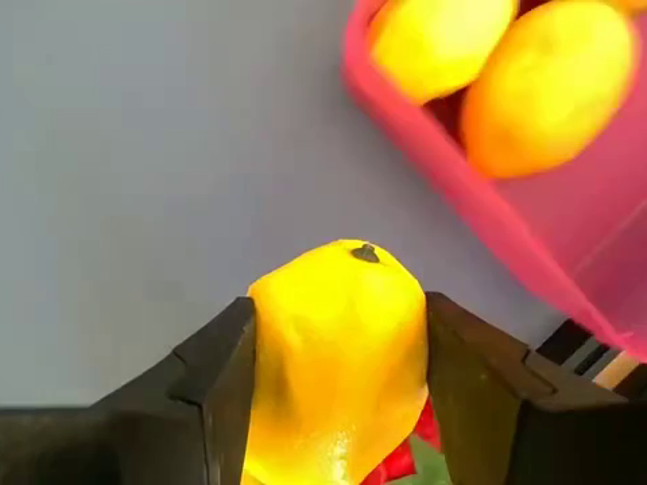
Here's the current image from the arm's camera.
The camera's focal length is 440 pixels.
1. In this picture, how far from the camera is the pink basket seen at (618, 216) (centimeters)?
23.7
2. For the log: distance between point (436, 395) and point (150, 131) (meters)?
0.163
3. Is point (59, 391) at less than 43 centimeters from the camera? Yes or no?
Yes.
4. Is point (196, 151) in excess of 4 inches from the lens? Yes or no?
Yes.
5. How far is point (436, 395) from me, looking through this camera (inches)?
3.7
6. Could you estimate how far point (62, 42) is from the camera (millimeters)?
180
